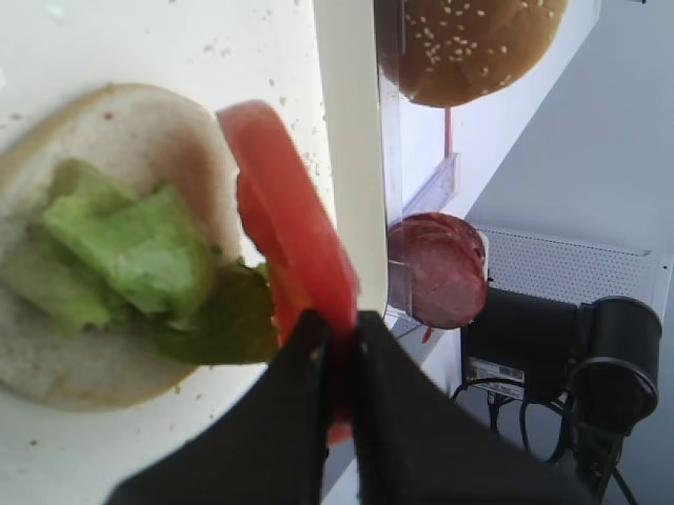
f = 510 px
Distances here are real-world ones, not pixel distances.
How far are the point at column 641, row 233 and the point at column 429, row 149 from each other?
1.469 m
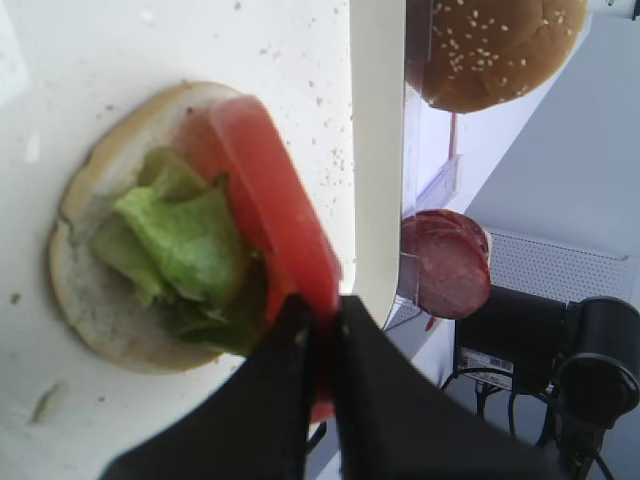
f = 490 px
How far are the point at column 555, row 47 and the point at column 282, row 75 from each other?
0.128 m
